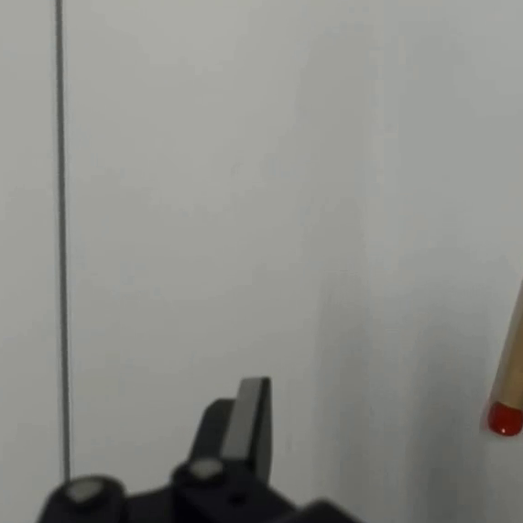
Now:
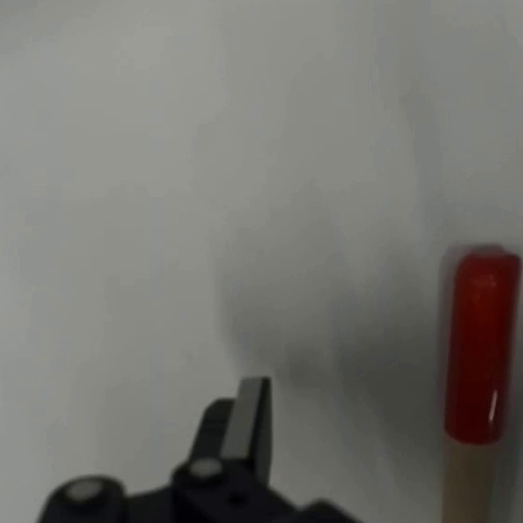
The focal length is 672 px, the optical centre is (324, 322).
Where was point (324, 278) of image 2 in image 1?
[507, 100]
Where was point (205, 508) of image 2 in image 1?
on the gripper
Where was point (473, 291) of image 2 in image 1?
out of view
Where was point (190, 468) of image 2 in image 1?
on the gripper
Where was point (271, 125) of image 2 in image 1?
out of view
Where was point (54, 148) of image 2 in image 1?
out of view
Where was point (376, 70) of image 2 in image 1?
out of view
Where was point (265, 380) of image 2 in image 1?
on the gripper
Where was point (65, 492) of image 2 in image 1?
on the gripper
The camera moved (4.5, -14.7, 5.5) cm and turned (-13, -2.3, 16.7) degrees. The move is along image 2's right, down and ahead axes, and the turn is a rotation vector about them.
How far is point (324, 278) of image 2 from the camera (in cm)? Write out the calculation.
Match in image 1: (507, 100)
Lens distortion: small
Corrected for the turn = (507, 100) rotated by (13, 2.3, -16.7) degrees = (455, -144)
Parallax in y = -144 − 278 = -422 px
Pixels from centre = -144 − 322 = -466 px
Depth = (focal length × move down − pixels from centre × move ahead) / parallax = (672 × (-14.7) − (-466) × 5.5) / (-422) = (-9878.4 − (-2563)) / (-422) = -7315.4 / (-422) = 17.3 cm
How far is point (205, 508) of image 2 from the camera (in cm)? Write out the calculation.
Match in image 1: it moves with the camera, so can't triangulate
Depth ≈ 10.8 cm
